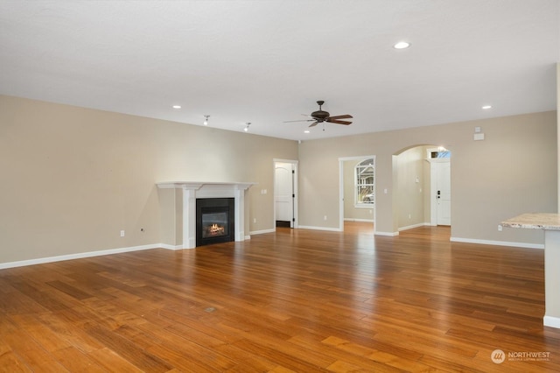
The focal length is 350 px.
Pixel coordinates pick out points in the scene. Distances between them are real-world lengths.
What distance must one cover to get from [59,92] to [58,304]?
10.7 feet

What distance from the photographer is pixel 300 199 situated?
426 inches

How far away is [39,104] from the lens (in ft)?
19.0

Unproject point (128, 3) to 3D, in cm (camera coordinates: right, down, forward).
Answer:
(-120, -145, 281)

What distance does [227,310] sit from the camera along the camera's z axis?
11.4 feet

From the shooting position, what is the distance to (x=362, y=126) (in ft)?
27.5

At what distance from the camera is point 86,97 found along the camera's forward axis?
5.64 metres

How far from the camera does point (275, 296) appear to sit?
3.93 m

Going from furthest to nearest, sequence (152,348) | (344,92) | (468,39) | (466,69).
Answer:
1. (344,92)
2. (466,69)
3. (468,39)
4. (152,348)

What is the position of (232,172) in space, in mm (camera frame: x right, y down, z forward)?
(-1201, -342, 8938)

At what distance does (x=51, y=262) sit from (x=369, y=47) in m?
5.83

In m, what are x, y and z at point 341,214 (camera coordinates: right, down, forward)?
(1.74, 0.78, 9.99)

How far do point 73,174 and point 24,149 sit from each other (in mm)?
807

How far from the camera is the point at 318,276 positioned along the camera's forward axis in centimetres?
484

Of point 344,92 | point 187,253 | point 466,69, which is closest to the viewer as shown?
point 466,69

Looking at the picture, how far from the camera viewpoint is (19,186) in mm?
5559

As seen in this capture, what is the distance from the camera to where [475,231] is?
7.72 meters

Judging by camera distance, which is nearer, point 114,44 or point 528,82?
point 114,44

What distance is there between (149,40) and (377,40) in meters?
2.27

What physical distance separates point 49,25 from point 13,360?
276 cm

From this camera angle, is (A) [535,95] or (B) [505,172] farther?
(B) [505,172]

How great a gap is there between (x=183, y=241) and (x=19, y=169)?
3.00m

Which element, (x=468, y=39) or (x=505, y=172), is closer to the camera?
(x=468, y=39)
